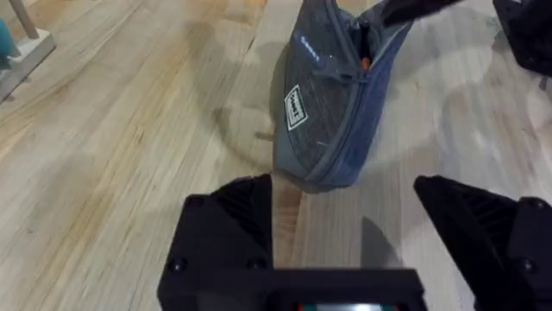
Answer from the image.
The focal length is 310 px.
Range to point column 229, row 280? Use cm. 7.3 cm
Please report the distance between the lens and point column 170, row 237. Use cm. 22.8 cm
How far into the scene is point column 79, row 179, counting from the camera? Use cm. 23.8 cm
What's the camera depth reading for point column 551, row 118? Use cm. 41.0 cm
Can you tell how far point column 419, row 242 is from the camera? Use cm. 26.8 cm
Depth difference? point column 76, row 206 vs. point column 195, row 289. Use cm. 15.2 cm
